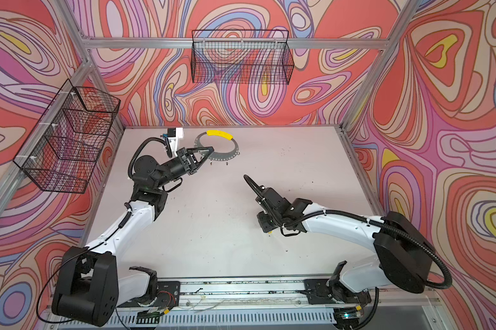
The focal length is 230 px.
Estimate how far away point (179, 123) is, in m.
1.269
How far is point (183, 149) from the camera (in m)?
0.647
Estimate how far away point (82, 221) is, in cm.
93.0
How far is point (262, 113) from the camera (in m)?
1.224
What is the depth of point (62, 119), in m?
0.769
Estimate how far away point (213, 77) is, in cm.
107.1
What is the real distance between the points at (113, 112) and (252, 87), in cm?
62.9
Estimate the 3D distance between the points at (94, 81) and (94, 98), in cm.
10.1
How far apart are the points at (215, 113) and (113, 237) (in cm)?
86.2
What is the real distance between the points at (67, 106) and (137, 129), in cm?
47.9
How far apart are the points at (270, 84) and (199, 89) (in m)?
0.341
